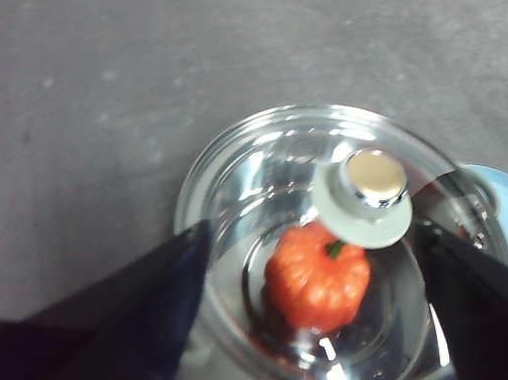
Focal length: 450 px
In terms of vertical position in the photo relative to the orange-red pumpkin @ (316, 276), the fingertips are further up.
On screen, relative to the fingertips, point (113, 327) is lower.
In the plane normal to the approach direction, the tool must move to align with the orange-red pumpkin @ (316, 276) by 0 cm to the right and 14 cm down.
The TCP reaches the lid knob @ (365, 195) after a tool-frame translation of 3 cm to the right, 6 cm down and 13 cm forward.
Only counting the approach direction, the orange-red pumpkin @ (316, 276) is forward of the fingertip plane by 16 cm.
